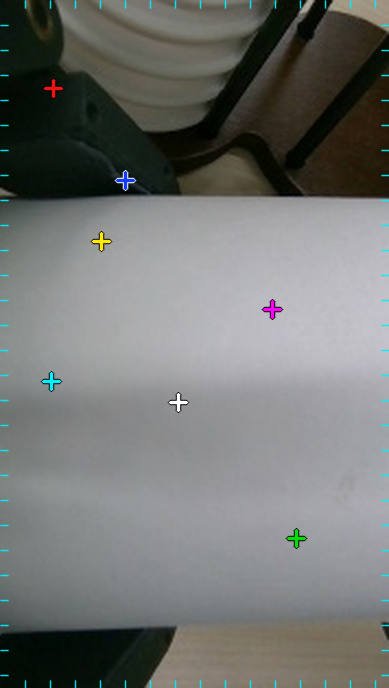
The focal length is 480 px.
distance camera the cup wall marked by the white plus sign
approximately 0.054 meters
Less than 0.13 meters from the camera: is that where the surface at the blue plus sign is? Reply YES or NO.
YES
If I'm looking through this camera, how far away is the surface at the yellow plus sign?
approximately 0.061 meters
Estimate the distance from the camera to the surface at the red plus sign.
approximately 0.061 meters
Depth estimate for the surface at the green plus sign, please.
approximately 0.055 meters
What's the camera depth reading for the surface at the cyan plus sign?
approximately 0.055 meters
